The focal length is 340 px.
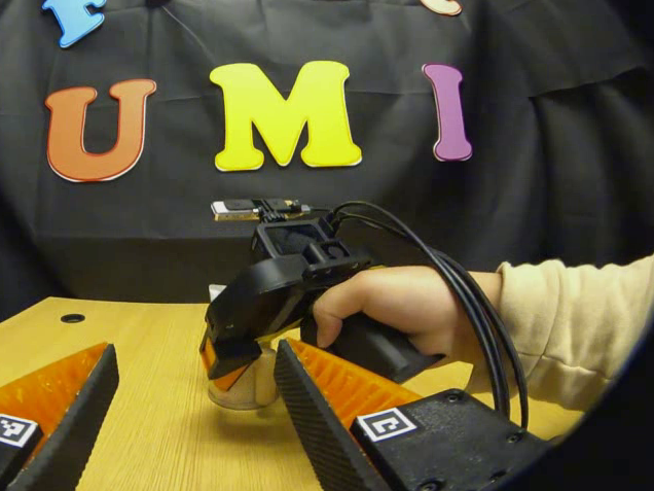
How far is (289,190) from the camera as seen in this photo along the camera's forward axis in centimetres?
73.7

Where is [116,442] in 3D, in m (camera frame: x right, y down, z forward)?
(-0.193, 0.257, 0.246)

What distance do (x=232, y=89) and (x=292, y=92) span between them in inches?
5.64

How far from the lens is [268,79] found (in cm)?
68.8

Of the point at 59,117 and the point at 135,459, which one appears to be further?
the point at 59,117

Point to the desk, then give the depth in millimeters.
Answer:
(159, 461), 236 millimeters

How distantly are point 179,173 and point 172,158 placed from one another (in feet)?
0.15

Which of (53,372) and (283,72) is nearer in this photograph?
(53,372)

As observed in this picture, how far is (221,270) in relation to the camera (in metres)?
0.73

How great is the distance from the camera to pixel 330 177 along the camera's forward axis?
0.77m

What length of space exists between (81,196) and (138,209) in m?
0.15

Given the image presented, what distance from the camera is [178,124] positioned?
0.64m

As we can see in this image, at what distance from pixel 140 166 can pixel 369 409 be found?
72.3 cm

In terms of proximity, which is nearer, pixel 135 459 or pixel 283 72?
pixel 135 459

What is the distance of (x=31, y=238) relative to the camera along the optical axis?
1.770 feet

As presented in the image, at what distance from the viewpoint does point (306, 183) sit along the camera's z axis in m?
0.75

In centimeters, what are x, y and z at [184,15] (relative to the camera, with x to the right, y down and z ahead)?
(-30.5, -68.8, 60.9)

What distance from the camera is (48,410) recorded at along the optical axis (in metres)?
0.07
